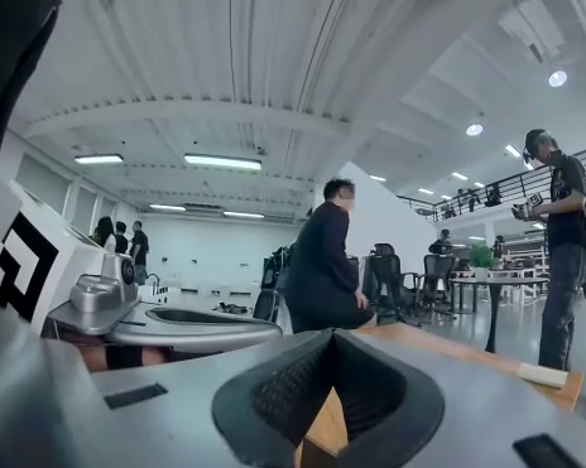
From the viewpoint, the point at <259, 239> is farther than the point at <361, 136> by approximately 14 ft.
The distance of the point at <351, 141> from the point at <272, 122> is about 3 ft.
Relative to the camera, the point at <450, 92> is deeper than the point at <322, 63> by 6 ft.
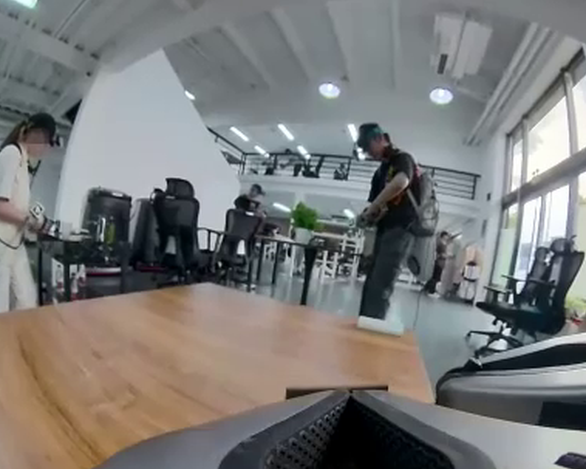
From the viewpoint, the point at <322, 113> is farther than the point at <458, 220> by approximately 4 ft.
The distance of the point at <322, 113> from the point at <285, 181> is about 7 ft.
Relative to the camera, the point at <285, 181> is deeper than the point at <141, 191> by 11 ft.
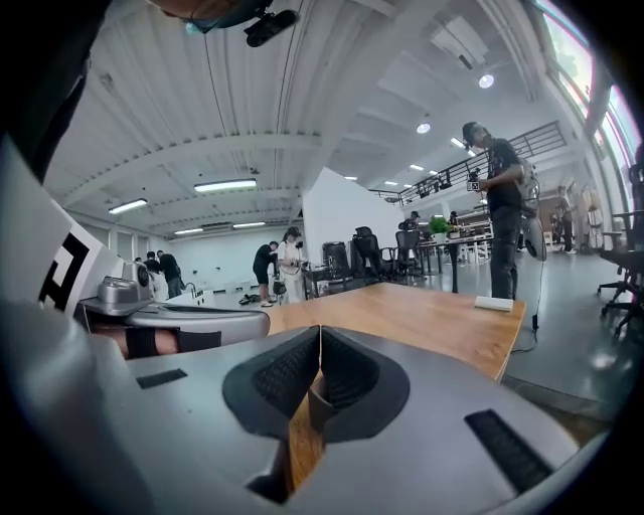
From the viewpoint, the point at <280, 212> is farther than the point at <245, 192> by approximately 6 ft.
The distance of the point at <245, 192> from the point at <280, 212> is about 6 ft.
